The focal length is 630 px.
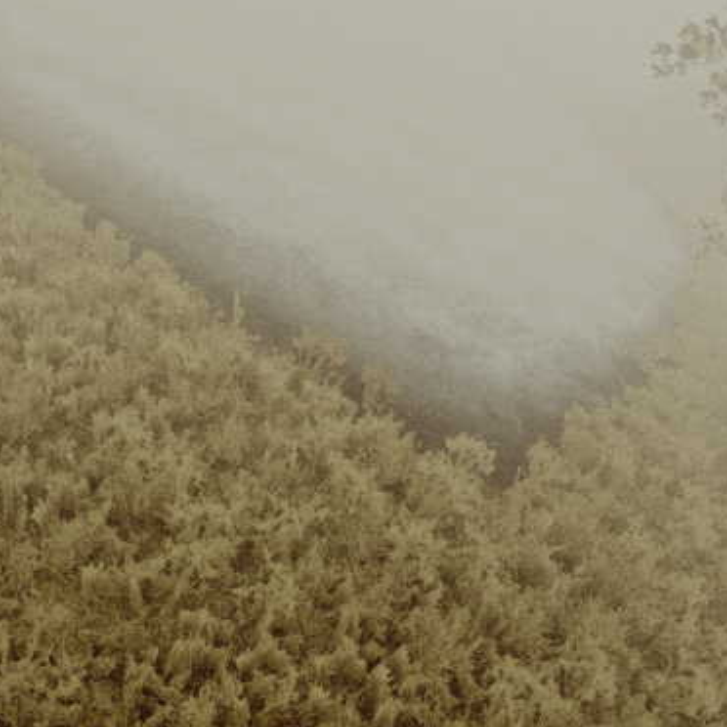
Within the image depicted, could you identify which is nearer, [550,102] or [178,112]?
[178,112]

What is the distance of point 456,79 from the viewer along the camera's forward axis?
1296 inches

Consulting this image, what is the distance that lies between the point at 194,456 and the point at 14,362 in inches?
86.2

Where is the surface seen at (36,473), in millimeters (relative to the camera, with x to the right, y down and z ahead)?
(-2668, 878, 5158)

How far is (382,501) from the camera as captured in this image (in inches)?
221

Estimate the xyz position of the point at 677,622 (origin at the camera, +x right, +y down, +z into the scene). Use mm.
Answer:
(2953, 2410, 6082)

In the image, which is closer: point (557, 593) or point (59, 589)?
point (59, 589)

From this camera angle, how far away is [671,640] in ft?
20.3

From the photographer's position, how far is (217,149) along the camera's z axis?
13190mm

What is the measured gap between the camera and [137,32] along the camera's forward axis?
18967mm

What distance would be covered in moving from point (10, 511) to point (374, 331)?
5384 millimetres

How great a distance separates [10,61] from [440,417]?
1227cm

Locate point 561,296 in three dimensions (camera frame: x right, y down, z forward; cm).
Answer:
(414, -146, 1301)

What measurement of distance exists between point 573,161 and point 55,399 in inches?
934

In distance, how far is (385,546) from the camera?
6167 millimetres

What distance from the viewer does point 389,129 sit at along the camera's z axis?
66.1ft

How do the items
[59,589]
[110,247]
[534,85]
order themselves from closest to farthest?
1. [59,589]
2. [110,247]
3. [534,85]

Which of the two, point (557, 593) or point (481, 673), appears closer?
point (481, 673)

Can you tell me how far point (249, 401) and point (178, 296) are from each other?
1715 mm

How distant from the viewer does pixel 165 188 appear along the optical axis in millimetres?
10729

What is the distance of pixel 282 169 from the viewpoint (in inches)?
536

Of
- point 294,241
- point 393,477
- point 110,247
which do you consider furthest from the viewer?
point 294,241
